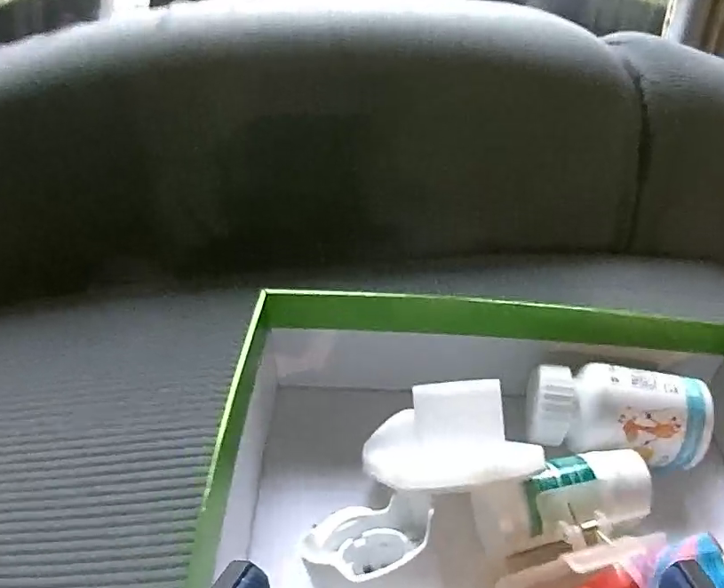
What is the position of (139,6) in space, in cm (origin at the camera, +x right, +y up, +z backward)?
(-46.6, 59.9, -94.1)

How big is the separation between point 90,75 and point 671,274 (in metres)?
0.546

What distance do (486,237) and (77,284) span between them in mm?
369

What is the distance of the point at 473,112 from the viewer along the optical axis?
1.508 ft

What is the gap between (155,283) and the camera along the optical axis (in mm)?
412

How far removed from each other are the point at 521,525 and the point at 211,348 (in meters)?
0.228

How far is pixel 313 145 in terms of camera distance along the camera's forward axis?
44.8 centimetres

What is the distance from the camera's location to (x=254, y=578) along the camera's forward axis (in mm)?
99

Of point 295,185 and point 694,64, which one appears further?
point 694,64

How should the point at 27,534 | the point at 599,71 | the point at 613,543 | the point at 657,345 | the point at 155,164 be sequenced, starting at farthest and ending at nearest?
1. the point at 599,71
2. the point at 155,164
3. the point at 657,345
4. the point at 27,534
5. the point at 613,543

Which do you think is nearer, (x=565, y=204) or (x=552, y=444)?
(x=552, y=444)

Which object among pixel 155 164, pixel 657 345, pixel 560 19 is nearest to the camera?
pixel 657 345

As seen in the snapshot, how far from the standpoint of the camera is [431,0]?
516 millimetres

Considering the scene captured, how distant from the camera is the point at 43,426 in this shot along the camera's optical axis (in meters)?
0.287

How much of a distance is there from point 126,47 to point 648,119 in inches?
19.25

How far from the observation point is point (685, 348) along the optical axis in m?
0.278

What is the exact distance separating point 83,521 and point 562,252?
46.2 cm

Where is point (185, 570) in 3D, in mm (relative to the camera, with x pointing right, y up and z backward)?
(-86, -120, -220)

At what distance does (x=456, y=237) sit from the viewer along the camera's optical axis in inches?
19.26

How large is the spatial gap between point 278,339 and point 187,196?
21.0 centimetres

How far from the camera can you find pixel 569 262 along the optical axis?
1.528 ft

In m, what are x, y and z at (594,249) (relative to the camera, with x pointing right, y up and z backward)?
(0.229, 0.052, -0.516)

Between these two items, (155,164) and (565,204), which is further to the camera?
(565,204)
